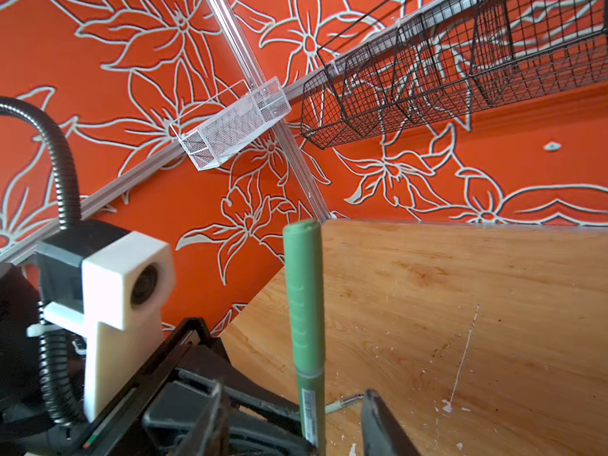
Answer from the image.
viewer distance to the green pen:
3.6 inches
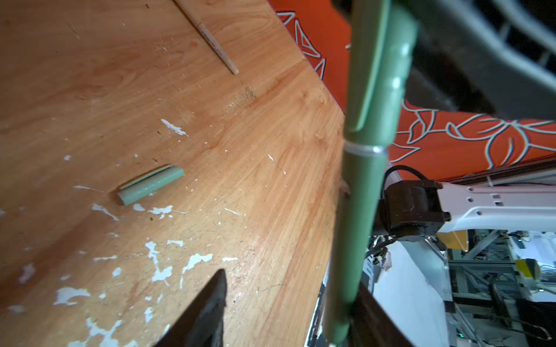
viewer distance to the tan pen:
11.5 inches
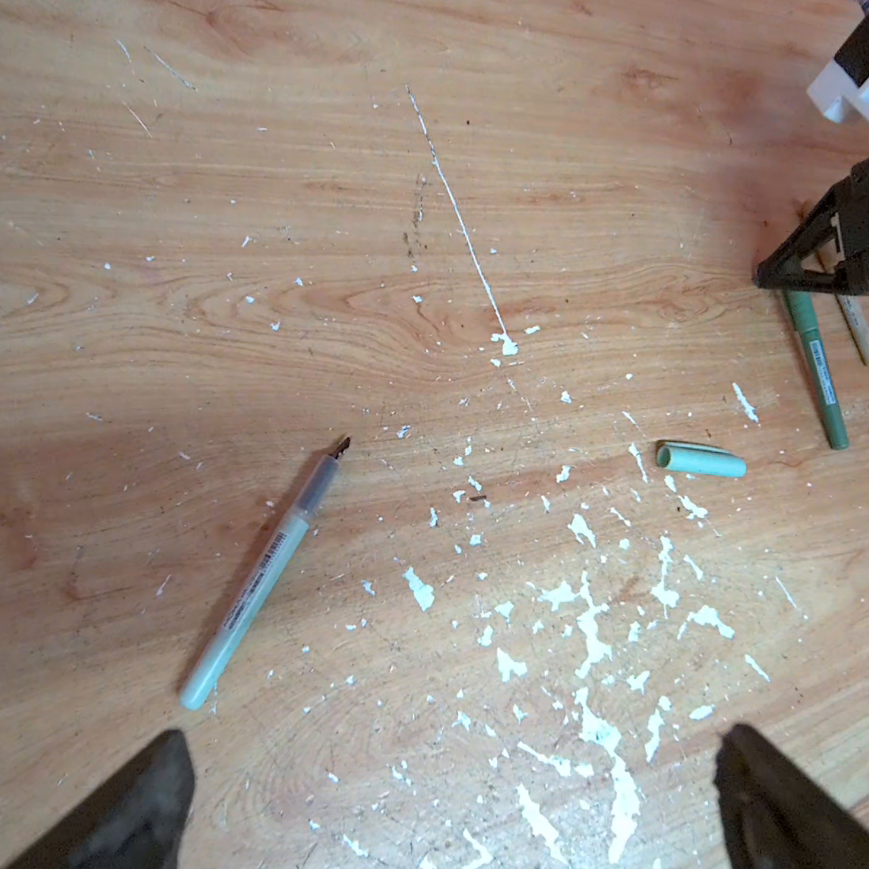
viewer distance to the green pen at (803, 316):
15.2 inches
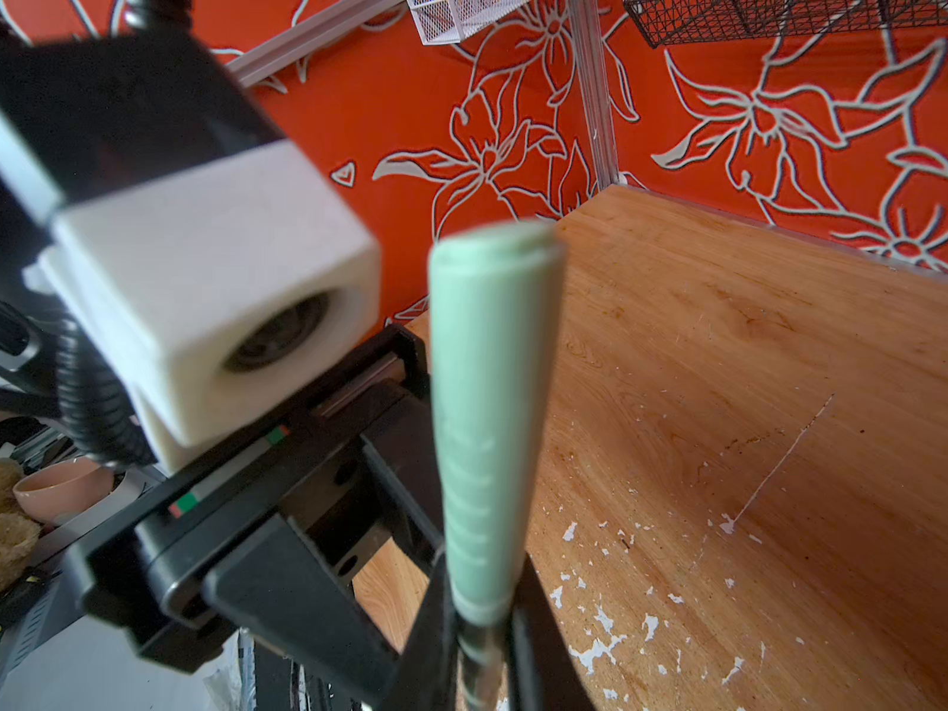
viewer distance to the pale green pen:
1.7 inches
